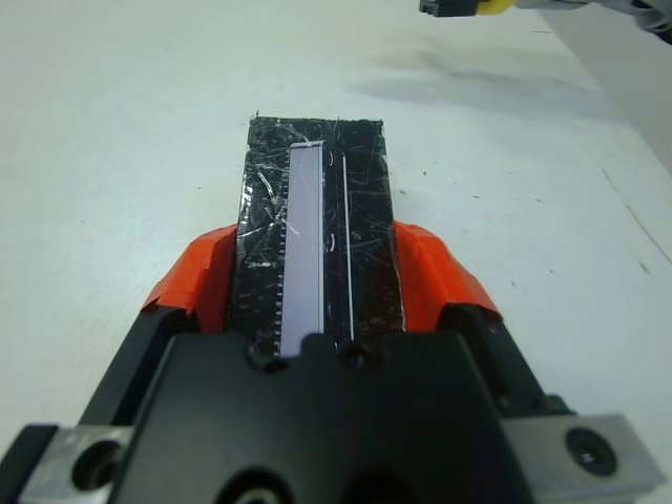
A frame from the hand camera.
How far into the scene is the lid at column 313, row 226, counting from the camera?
around 0.120 m
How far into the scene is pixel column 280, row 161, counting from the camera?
around 0.134 m
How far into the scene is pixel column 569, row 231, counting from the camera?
around 0.167 m
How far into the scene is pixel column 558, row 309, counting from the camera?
around 0.140 m
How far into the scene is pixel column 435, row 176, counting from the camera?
around 0.190 m
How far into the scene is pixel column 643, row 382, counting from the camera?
around 0.121 m
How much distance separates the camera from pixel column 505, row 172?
around 0.195 m
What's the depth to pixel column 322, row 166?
around 0.133 m
